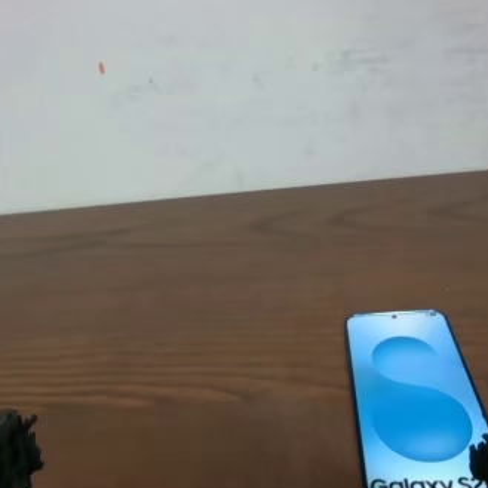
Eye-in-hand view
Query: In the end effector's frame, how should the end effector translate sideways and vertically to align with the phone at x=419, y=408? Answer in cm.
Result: Right by 10.0 cm and down by 13.1 cm.
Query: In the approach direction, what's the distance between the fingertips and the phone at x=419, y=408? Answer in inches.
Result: ~6.0 in.
